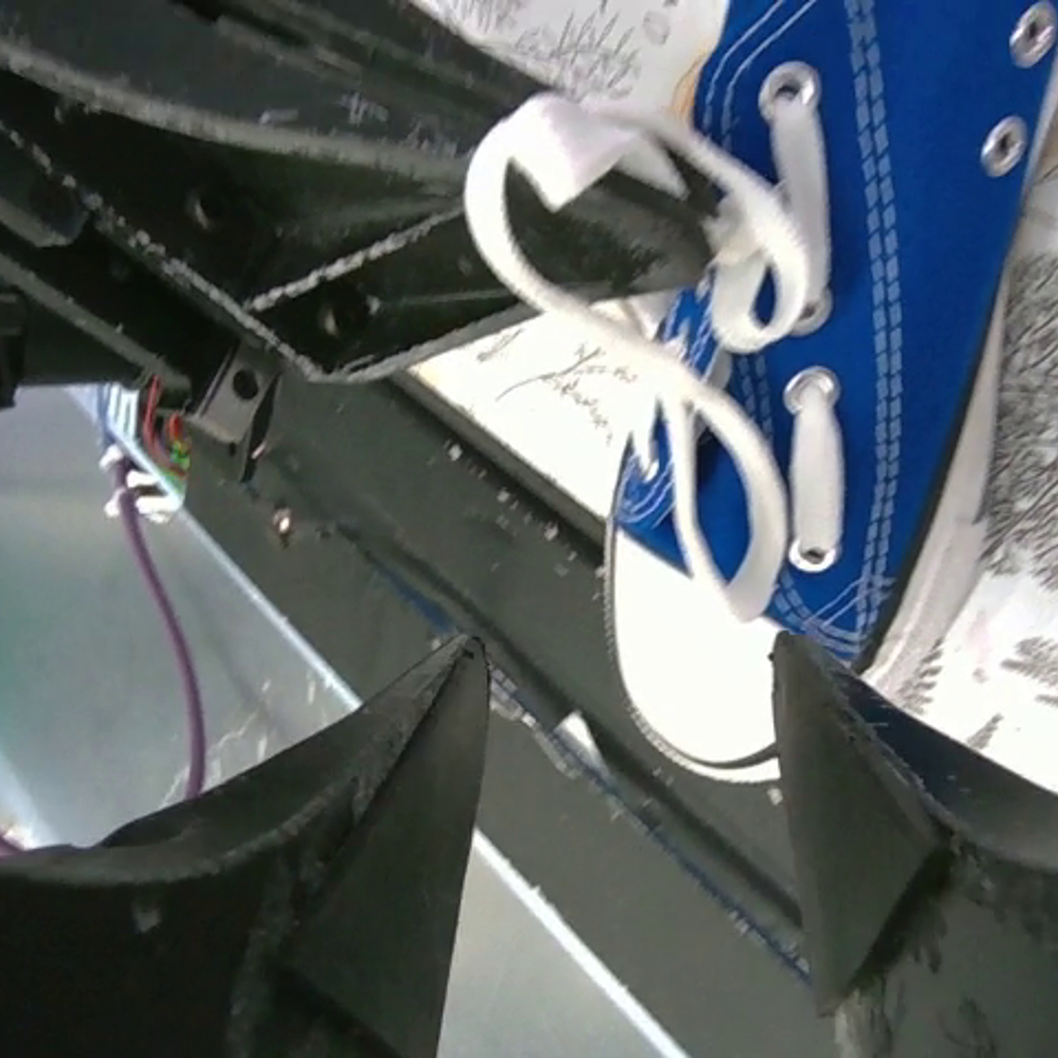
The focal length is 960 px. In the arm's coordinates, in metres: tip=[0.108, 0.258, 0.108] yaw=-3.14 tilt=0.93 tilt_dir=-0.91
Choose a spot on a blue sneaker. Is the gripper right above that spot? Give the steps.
Blue sneaker: at (801, 474)
Going straight down, the gripper lands at: (815, 587)
Error right in the image ≈ 0.000 m
Error up in the image ≈ 0.024 m
Image right, in the arm's axes = (cos(yaw), sin(yaw)) = (cos(-3.14), sin(-3.14)) = (-1.000, -0.002)
Image up, in the arm's axes = (-sin(yaw), cos(yaw)) = (0.002, -1.000)
Move = error right × image right + error up × image up = 0.000 × (-1.000, -0.002) + 0.024 × (0.002, -1.000) = (0.000, -0.024) m
Target = tip + move = (0.108, 0.258) + (0.000, -0.024) = (0.108, 0.234) m
Distance to move = √(0.000² + (-0.024)²) = 0.024 m
Lined up (within 0.02 m)? 0.024 ≥ 0.02, so no
